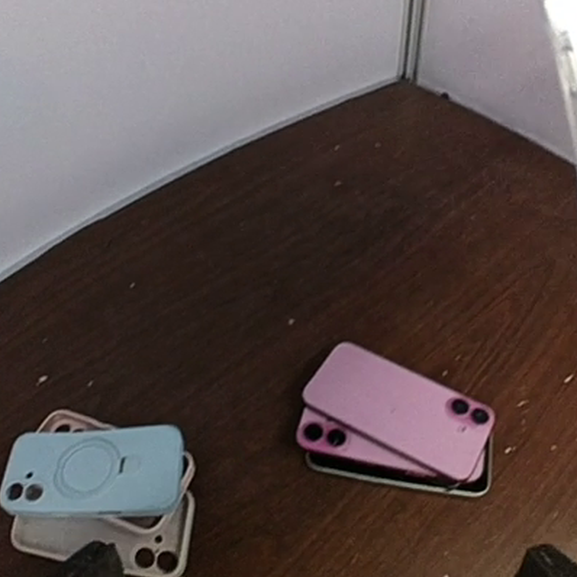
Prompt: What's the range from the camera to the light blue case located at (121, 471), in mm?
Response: The camera is 331 millimeters from the light blue case located at (121, 471).

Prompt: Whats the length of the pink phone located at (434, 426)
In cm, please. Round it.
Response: It's about 14 centimeters long.

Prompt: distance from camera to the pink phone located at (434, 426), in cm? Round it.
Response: It's roughly 36 centimeters from the lens.

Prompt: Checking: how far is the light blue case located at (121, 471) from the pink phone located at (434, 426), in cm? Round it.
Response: Best guess: 24 centimeters.

